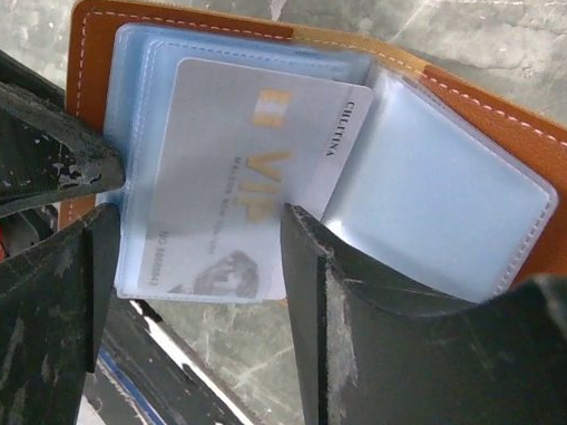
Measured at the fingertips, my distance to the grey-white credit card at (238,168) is 2.2 centimetres.
